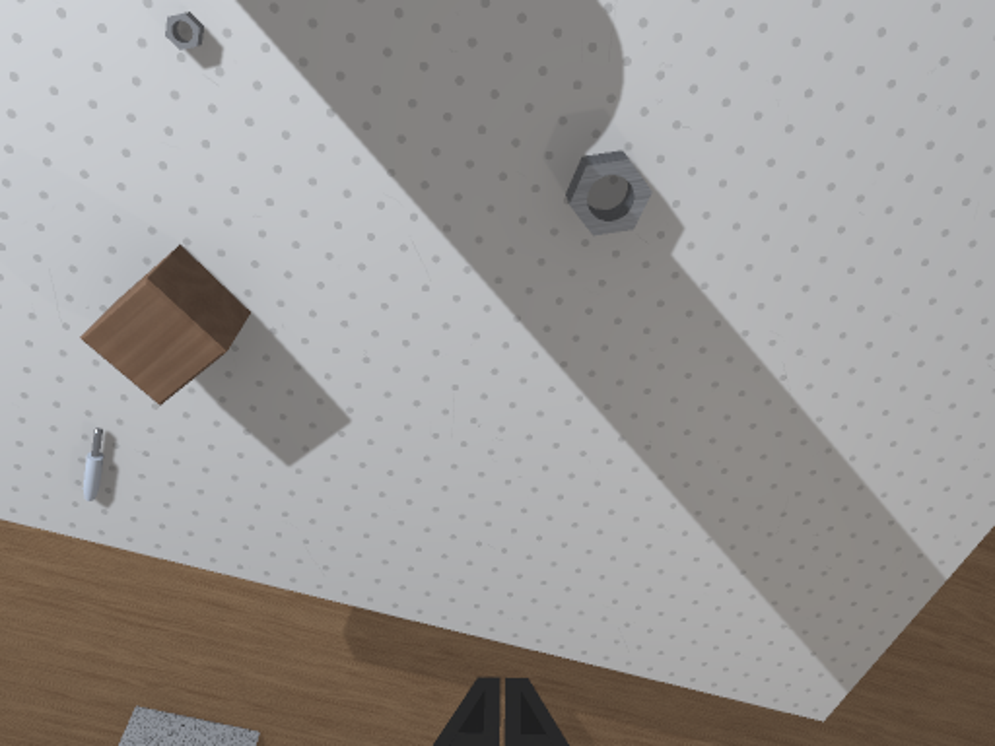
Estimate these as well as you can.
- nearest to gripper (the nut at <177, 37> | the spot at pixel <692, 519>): nut at <177, 37>
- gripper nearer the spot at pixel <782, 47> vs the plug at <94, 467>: spot at pixel <782, 47>
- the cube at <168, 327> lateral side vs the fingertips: left
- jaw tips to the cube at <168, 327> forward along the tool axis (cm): 22.5
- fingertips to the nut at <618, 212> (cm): 27.4
